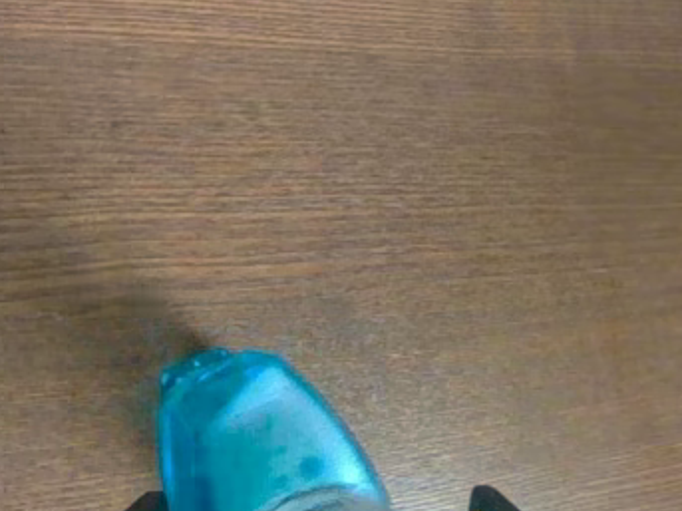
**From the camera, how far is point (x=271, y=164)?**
26.6 centimeters or so.

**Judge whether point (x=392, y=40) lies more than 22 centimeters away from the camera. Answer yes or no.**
yes

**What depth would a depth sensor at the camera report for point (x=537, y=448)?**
The camera is 28.5 centimeters from point (x=537, y=448).

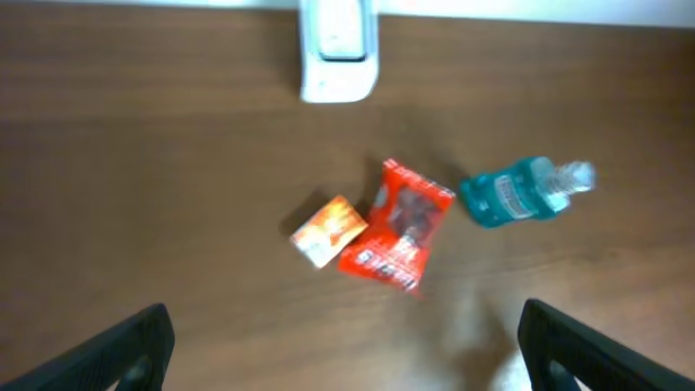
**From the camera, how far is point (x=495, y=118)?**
55.9 centimeters or so.

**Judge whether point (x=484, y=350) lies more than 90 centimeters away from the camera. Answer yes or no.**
no

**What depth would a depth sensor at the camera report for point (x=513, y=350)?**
The camera is 49.1 centimeters from point (x=513, y=350).

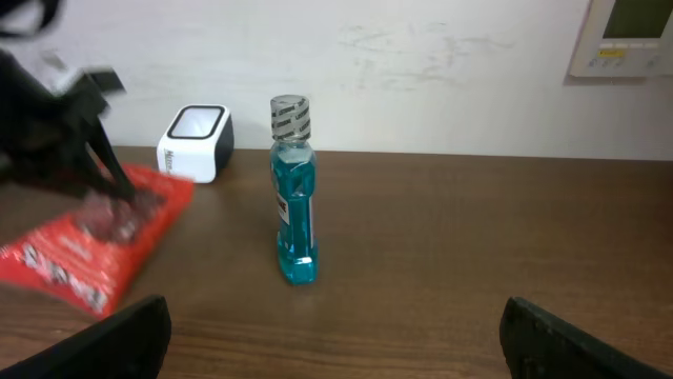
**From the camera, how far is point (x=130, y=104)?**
62.4 centimeters or so.

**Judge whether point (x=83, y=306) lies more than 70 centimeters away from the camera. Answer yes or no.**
no

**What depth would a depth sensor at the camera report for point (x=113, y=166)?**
The camera is 31.2 centimeters from point (x=113, y=166).

